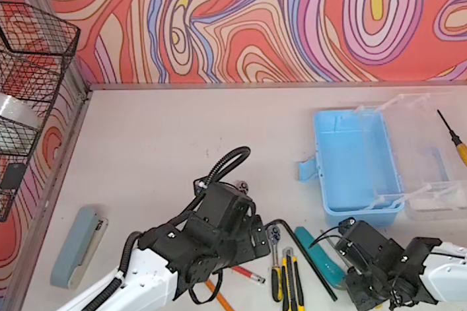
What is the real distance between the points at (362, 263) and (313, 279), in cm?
21.4
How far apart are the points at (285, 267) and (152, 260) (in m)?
0.39
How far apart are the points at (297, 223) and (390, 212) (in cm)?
18.8
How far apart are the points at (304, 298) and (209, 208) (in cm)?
33.9
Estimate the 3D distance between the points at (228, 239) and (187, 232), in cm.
9.3
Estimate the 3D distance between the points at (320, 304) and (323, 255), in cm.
9.2
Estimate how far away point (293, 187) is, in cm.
105.4
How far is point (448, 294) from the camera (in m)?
0.61
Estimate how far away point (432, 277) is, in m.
0.61
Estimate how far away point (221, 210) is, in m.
0.64
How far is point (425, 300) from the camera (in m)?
0.64
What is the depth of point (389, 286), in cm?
65.9
